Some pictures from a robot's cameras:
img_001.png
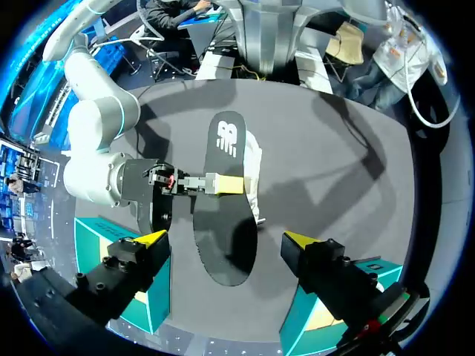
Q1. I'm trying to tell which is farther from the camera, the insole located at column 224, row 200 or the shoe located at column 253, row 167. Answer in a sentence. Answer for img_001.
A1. Out of the insole located at column 224, row 200 and the shoe located at column 253, row 167, the one further from the camera is the shoe.

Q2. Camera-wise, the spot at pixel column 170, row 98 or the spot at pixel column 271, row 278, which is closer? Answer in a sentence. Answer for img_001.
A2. Of the spot at pixel column 170, row 98 and the spot at pixel column 271, row 278, the camera is closer to the spot at pixel column 271, row 278.

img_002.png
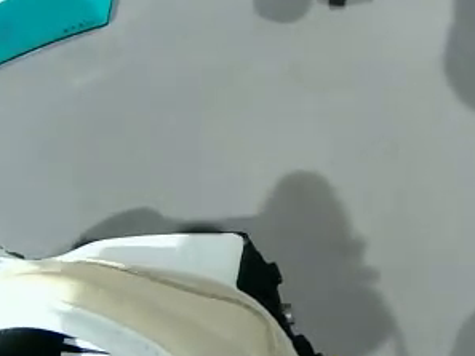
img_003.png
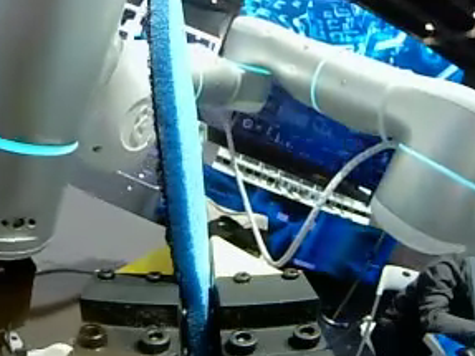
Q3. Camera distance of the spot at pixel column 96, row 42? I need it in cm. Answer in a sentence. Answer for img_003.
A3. Judging by eye, the spot at pixel column 96, row 42 is 15.8 cm from the camera.

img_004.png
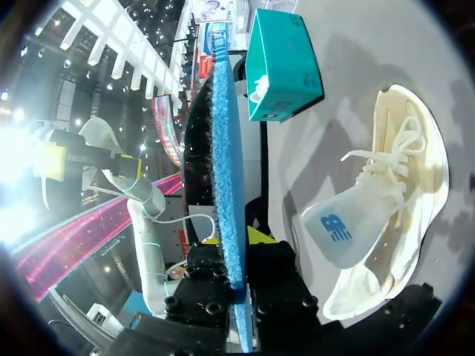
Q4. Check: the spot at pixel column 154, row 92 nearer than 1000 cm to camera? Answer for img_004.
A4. Yes.

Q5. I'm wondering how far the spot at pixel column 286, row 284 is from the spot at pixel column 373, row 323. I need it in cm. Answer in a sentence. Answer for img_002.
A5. The straight-line distance between the spot at pixel column 373, row 323 and the spot at pixel column 286, row 284 is 11.9 cm.

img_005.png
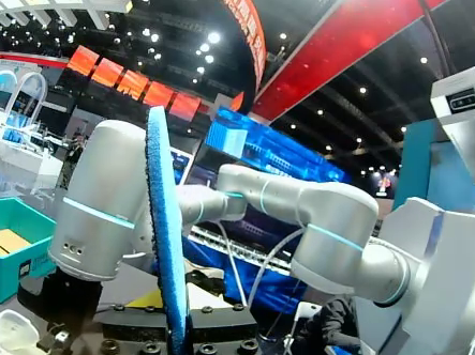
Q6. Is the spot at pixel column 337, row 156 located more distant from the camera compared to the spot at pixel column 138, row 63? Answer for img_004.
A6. No.

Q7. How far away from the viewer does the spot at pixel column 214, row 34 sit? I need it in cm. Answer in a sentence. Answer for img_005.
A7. The spot at pixel column 214, row 34 has a depth from the camera of 437.9 cm.

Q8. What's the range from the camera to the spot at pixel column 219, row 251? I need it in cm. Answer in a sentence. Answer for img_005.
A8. From the lens, the spot at pixel column 219, row 251 is about 228.2 cm away.

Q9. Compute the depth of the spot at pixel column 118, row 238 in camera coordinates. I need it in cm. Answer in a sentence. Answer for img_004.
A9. The spot at pixel column 118, row 238 is at a depth of 396.9 cm.

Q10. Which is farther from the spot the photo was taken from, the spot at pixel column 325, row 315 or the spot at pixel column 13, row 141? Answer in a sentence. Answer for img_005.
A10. When the spot at pixel column 325, row 315 and the spot at pixel column 13, row 141 are compared by camera distance, the farther is the spot at pixel column 13, row 141.

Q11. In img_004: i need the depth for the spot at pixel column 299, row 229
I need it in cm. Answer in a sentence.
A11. The estimated depth of the spot at pixel column 299, row 229 from the camera is 49.0 cm.

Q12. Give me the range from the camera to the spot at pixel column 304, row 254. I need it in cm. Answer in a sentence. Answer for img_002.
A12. Judging by eye, the spot at pixel column 304, row 254 is 37.7 cm from the camera.

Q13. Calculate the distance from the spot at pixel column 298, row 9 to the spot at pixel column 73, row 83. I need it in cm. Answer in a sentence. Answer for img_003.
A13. The 3D distance between the spot at pixel column 298, row 9 and the spot at pixel column 73, row 83 comes to 230.8 cm.

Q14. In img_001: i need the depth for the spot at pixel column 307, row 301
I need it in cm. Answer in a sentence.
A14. The spot at pixel column 307, row 301 is at a depth of 27.2 cm.

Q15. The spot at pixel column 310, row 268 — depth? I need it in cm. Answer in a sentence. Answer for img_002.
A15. The distance from the camera to the spot at pixel column 310, row 268 is 37.5 cm.

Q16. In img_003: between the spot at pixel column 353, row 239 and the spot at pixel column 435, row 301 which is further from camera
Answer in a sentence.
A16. Of the pair the spot at pixel column 353, row 239 and the spot at pixel column 435, row 301, the one farther out is the spot at pixel column 353, row 239.

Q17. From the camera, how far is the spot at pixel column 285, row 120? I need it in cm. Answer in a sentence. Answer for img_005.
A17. Measured from the camera, the spot at pixel column 285, row 120 is 671.3 cm away.

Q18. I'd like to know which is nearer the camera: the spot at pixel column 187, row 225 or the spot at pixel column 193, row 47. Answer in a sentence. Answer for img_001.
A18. Checking the spot at pixel column 187, row 225 against the spot at pixel column 193, row 47, the one with less depth is the spot at pixel column 187, row 225.

